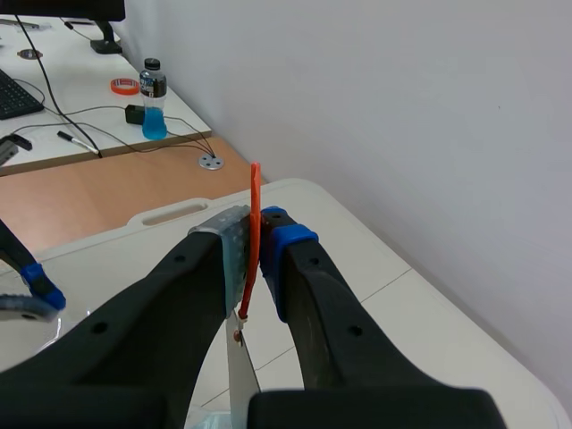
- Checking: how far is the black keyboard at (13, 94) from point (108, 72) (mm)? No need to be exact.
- 328 mm
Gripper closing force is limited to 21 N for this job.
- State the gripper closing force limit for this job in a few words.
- 21 N
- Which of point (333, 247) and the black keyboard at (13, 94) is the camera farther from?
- the black keyboard at (13, 94)
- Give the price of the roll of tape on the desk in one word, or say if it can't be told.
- Unknown
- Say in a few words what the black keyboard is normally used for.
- Typing on a computer
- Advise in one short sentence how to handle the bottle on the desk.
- Grip it gently around the middle and keep it upright so it doesn't spill.
